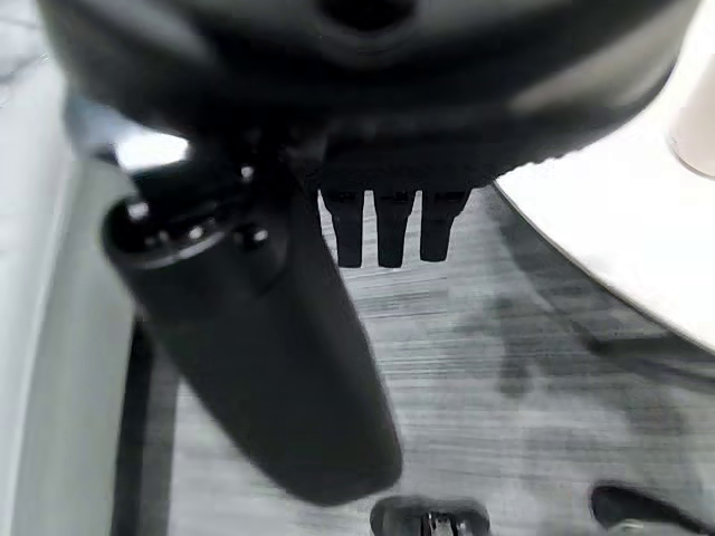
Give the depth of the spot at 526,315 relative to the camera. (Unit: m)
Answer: 0.593 metres
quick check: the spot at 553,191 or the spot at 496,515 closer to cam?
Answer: the spot at 553,191
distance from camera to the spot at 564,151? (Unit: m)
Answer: 0.063 metres
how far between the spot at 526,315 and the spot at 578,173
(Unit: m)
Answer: 0.426 metres
